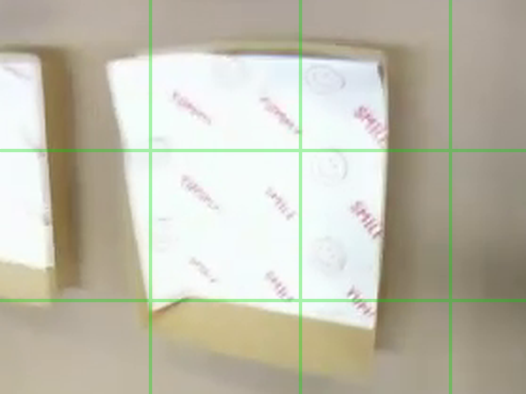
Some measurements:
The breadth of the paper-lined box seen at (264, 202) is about 12.4 cm.
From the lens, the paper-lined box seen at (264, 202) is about 33.0 cm away.
